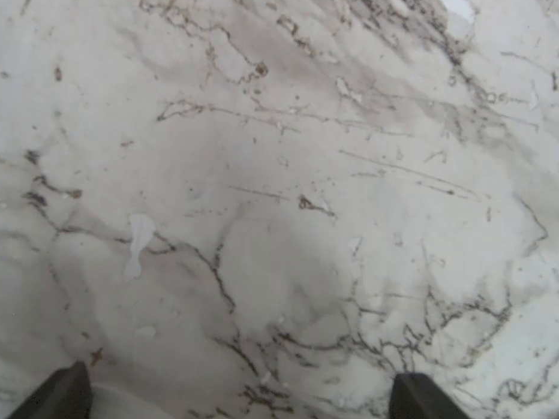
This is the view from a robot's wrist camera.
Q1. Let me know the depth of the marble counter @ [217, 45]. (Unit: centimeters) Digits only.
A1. 11.1

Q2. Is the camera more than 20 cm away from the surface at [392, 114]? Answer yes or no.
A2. No

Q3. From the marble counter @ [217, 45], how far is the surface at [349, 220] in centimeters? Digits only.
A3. 6.1

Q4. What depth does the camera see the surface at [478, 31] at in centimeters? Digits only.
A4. 13.8

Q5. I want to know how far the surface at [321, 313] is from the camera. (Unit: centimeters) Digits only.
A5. 12.0

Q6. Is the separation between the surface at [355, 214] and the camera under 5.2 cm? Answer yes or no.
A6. No

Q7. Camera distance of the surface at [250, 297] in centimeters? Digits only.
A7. 11.4

